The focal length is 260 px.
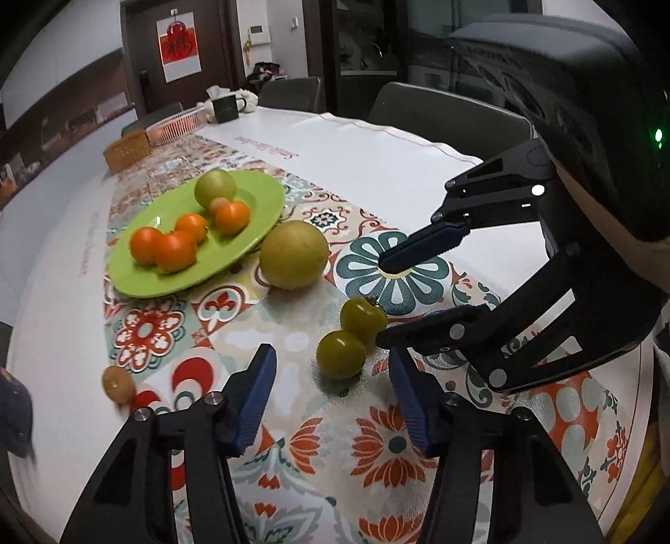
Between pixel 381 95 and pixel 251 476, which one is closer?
pixel 251 476

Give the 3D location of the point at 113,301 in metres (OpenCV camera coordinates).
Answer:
(-0.230, 0.018, 0.199)

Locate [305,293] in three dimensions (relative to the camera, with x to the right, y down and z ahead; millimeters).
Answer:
(-20, 6, 194)

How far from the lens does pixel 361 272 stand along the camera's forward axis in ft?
0.673

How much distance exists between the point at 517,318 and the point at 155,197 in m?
0.488

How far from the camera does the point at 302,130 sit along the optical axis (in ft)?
1.642

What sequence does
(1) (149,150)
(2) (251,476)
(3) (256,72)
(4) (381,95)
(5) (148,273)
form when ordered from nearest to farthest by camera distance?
(2) (251,476), (5) (148,273), (4) (381,95), (1) (149,150), (3) (256,72)

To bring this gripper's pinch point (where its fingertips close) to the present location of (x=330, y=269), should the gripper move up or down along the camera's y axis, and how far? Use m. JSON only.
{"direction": "up", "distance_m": 0.047}

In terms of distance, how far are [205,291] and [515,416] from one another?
8.75 inches

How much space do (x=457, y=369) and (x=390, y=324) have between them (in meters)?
0.055

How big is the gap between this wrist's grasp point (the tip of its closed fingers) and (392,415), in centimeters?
5.3

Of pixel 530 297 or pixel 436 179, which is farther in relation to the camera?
pixel 436 179

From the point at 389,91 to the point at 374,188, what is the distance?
376 mm

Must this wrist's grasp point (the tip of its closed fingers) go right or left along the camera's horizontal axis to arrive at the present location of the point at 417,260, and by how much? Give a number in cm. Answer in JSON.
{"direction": "right", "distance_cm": 5.1}

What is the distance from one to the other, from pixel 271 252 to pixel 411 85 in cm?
56.1

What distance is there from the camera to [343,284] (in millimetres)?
197

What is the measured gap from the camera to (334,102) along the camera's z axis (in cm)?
167.2

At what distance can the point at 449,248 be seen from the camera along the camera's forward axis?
134mm

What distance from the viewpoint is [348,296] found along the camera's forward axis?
0.623ft

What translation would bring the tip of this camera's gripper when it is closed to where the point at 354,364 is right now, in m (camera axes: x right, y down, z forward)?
(0.013, 0.009, 0.005)

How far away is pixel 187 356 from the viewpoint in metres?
0.160

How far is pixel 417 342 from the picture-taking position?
11.5 centimetres

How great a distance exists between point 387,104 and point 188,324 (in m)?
0.587

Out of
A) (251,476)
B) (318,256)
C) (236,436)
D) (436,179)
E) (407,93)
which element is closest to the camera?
(236,436)

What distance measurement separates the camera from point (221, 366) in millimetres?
156

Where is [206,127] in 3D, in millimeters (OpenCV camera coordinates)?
(-444, -555, 709)
